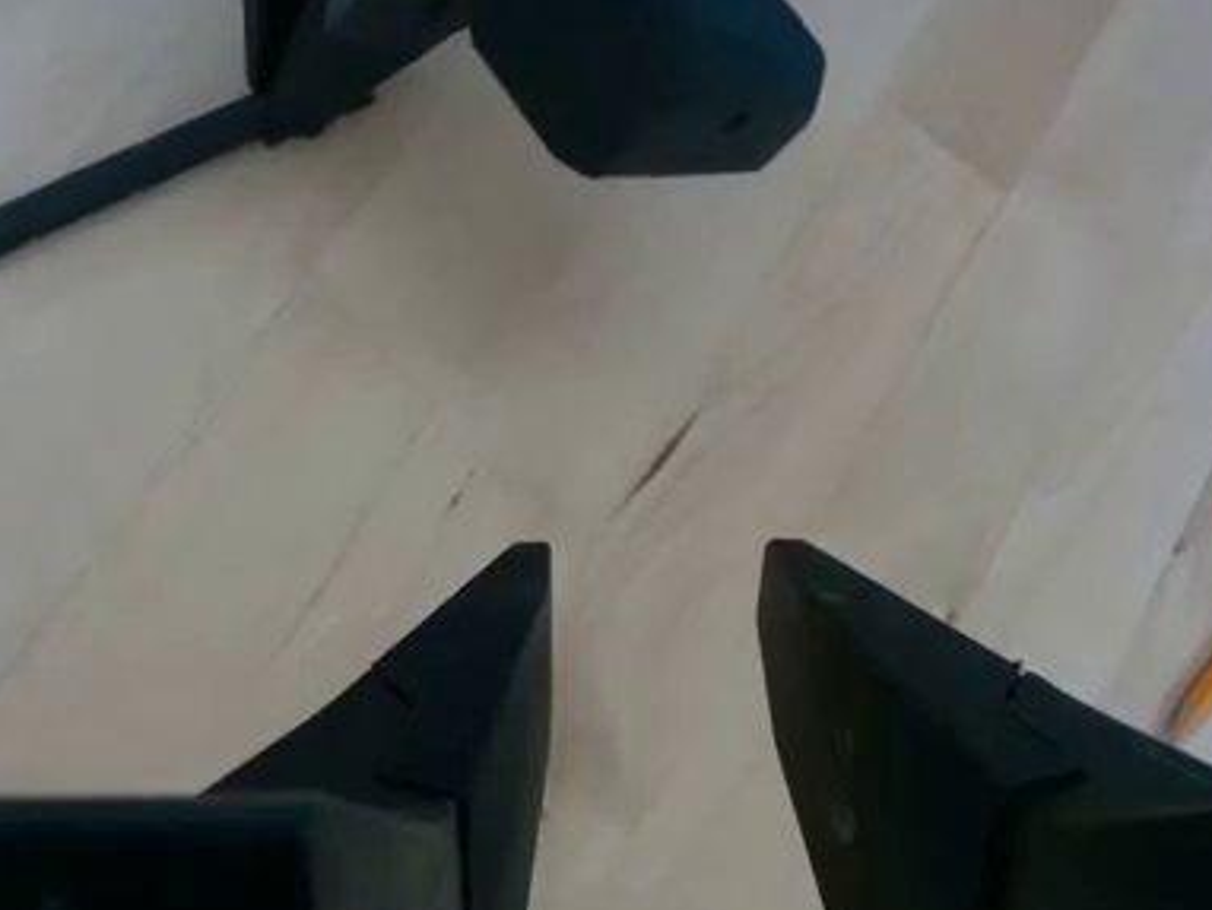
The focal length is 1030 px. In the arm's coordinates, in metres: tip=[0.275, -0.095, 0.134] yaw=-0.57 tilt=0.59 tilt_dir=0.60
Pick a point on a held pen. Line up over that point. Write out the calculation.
Held pen: at (58, 207)
Going straight down, the gripper lands at: (452, 612)
Offset right in the image ≈ -0.095 m
Offset up in the image ≈ 0.092 m
Image right, in the arm's axes = (cos(yaw), sin(yaw)) = (cos(-0.57), sin(-0.57)) = (0.842, -0.540)
Image up, in the arm's axes = (-sin(yaw), cos(yaw)) = (0.540, 0.842)
Move = offset right × image right + offset up × image up = -0.095 × (0.842, -0.540) + 0.092 × (0.540, 0.842) = (-0.030, 0.129) m
Target = tip + move = (0.275, -0.095) + (-0.030, 0.129) = (0.245, 0.034) m
Length of the move = √((-0.030)² + 0.129²) = 0.132 m
Lined up before the move (within 0.02 m)? 0.132 ≥ 0.02, so no
